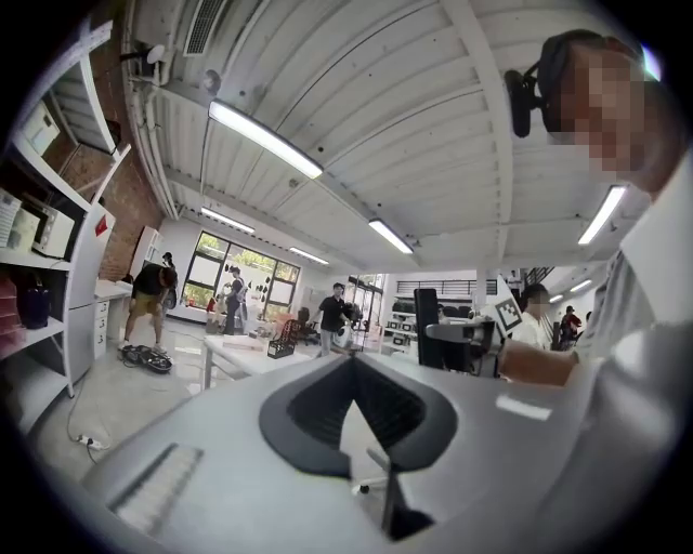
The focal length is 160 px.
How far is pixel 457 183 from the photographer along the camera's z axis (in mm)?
1624

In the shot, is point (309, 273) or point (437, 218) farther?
point (309, 273)

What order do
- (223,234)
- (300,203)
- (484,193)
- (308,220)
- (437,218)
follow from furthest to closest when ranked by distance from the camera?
(223,234) > (308,220) > (300,203) > (437,218) > (484,193)

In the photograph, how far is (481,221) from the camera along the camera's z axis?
2122 mm

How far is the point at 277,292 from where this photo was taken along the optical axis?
16.509 feet

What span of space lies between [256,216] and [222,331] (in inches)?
121.28

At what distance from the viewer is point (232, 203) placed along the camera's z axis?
2670mm

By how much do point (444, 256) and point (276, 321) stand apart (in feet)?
16.50

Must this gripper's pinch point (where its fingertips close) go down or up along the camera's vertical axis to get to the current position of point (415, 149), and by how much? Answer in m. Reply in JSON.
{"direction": "up", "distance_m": 1.351}

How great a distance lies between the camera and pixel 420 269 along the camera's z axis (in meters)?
4.18

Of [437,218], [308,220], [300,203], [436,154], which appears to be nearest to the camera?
[436,154]

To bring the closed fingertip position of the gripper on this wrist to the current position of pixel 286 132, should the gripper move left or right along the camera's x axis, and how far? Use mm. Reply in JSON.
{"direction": "left", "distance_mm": 697}

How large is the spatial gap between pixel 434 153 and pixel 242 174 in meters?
2.68

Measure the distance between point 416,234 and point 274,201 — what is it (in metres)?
2.76

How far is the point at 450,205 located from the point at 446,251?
5.232 ft

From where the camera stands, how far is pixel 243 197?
8.638 ft

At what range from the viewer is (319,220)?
3135mm

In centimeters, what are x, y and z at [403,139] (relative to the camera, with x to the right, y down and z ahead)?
(52.5, -134.6, 129.1)

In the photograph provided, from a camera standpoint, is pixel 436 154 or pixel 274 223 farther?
pixel 274 223

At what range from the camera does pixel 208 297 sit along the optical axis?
390.1 centimetres

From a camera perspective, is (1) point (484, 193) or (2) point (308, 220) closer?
(1) point (484, 193)

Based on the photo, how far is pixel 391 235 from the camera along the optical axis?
247.7cm

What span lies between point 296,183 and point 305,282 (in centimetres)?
354.1

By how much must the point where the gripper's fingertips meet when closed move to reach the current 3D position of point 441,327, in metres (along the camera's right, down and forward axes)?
(0.144, 0.034, 0.135)

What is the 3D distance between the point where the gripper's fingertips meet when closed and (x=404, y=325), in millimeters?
3969

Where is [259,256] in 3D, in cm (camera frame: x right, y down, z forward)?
(-292.6, -58.1, 484.5)

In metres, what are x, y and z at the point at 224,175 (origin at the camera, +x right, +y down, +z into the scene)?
(-2.070, -1.641, 2.049)
